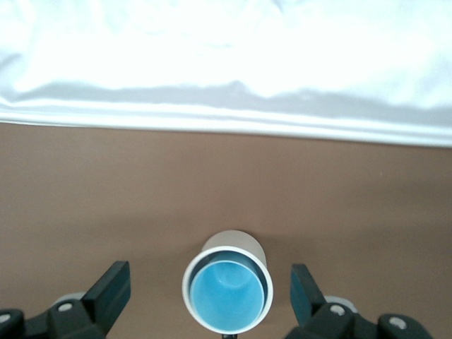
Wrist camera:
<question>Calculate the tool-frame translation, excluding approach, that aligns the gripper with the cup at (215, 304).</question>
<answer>Shift 0.003 metres left and 0.086 metres down.</answer>
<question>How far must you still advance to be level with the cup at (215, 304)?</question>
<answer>Close to 0.115 metres.</answer>
